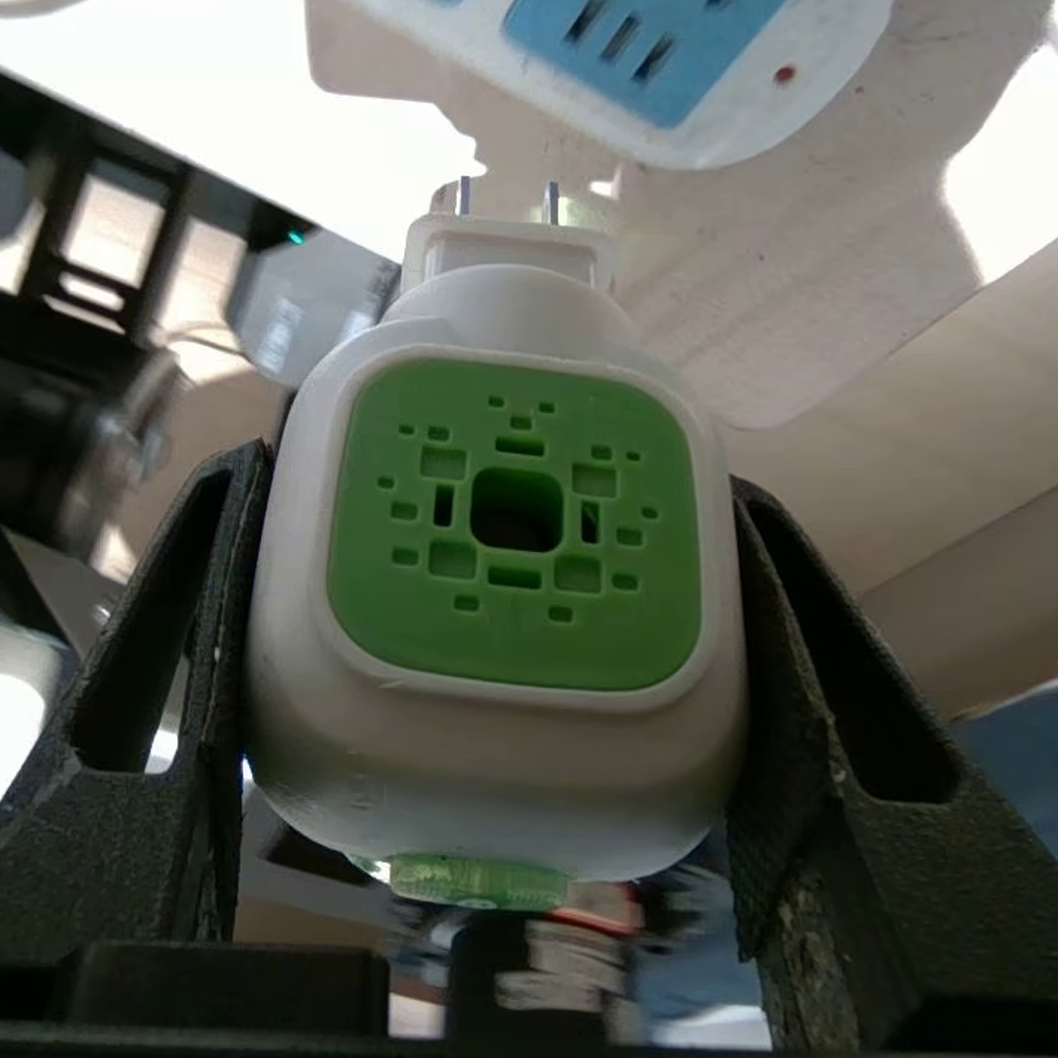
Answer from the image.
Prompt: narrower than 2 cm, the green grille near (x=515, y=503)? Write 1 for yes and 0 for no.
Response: 0

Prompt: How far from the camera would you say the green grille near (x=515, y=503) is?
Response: roughly 10.8 cm

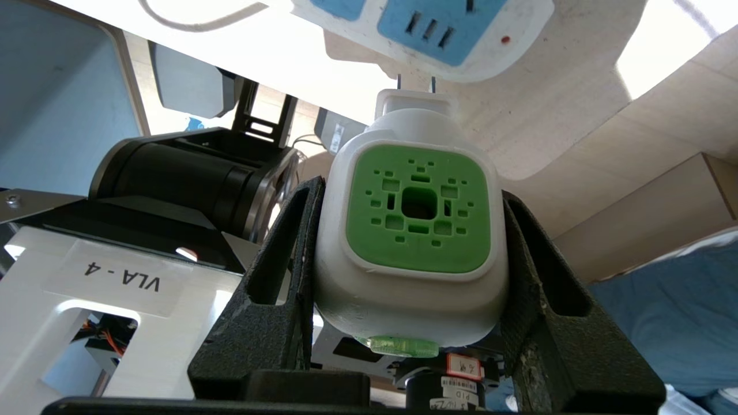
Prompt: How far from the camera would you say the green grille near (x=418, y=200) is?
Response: roughly 10.7 cm

